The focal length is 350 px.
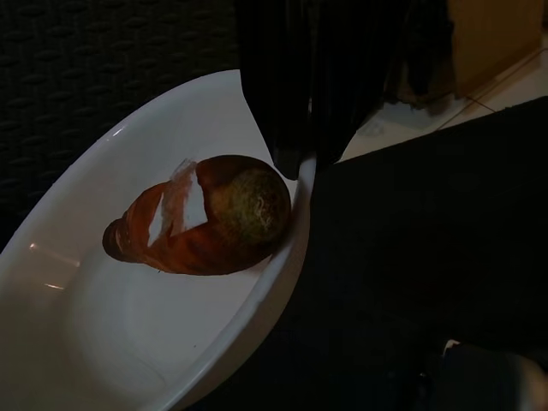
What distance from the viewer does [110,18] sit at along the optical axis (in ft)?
1.548

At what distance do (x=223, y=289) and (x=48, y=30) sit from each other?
0.507 metres

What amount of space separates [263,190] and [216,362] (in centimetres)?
4.1

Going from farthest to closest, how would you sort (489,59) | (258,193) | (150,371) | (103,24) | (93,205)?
(489,59), (103,24), (93,205), (150,371), (258,193)

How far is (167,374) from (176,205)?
0.237ft

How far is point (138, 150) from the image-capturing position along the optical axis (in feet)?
0.612

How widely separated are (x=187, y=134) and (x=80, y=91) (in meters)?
0.423

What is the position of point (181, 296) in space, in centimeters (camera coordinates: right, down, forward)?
(-3.9, 4.0, 14.5)

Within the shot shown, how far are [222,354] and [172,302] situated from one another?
0.075m

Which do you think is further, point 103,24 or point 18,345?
point 103,24

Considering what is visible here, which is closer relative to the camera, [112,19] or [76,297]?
[76,297]

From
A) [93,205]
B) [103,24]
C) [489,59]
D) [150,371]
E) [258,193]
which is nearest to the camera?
[258,193]

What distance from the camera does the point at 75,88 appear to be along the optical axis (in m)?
0.500

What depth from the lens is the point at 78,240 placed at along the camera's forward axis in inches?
7.40

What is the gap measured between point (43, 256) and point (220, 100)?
4.93 inches

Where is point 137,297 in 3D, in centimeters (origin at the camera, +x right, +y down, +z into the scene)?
(-6.3, 4.4, 16.0)

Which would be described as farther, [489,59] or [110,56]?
[489,59]

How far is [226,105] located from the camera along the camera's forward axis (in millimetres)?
160

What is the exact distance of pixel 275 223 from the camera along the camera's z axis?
3.43 inches

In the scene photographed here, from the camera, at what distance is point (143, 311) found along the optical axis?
154 mm

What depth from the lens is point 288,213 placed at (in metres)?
0.090

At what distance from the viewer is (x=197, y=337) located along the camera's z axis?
132 millimetres

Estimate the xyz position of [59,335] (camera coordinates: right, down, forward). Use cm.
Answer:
(-10.0, 6.2, 16.1)
